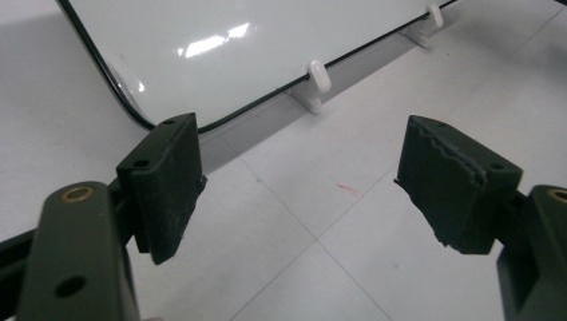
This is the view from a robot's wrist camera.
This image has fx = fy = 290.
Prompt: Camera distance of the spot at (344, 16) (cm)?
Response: 21.8

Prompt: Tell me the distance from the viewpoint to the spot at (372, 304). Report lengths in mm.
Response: 150

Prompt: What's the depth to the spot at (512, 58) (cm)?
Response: 33.0

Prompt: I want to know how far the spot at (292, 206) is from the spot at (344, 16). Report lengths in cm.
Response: 14.9

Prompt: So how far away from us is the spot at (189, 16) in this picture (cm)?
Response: 15.4

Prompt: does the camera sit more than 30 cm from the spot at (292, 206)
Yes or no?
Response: no

